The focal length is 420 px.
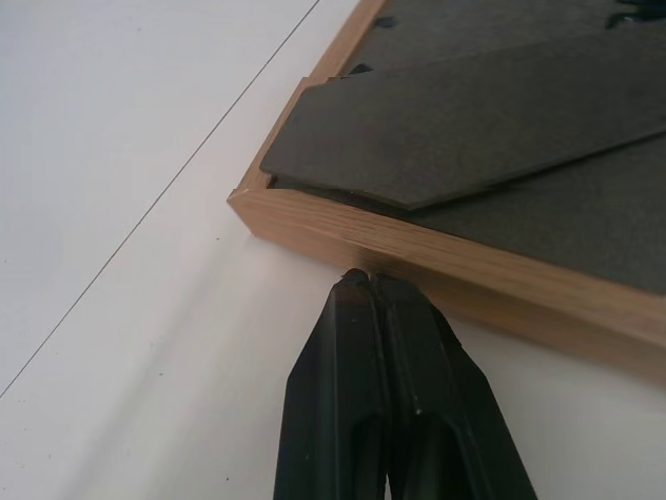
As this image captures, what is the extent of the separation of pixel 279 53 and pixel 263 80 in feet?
0.059

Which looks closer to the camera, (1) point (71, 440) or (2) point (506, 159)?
(2) point (506, 159)

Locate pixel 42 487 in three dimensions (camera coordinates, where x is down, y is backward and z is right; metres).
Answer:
(0.069, -0.119, -0.084)

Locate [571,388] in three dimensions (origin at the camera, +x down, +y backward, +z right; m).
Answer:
(0.031, -0.091, 0.053)

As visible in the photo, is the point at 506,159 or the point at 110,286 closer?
the point at 506,159

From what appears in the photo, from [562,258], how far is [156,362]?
11.5 centimetres

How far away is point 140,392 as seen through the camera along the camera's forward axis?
125mm

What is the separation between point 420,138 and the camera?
3.83 inches

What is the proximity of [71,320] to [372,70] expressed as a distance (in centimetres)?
13.6

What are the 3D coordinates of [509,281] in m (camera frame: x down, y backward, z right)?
(0.006, -0.078, 0.033)

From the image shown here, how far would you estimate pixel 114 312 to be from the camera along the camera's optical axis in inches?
5.68

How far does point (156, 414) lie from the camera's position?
0.393 feet

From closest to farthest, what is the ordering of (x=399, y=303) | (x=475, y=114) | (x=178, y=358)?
(x=399, y=303) < (x=475, y=114) < (x=178, y=358)

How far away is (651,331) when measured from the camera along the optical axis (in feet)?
0.222

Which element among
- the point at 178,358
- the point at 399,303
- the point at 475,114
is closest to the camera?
the point at 399,303

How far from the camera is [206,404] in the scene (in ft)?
0.384

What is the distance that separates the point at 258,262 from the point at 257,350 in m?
0.030

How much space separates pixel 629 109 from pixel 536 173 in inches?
0.94

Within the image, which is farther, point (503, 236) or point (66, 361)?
point (66, 361)

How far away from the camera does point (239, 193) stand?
11.6cm

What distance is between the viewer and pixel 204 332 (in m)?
0.129

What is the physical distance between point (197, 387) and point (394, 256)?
72mm

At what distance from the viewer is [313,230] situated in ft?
0.334
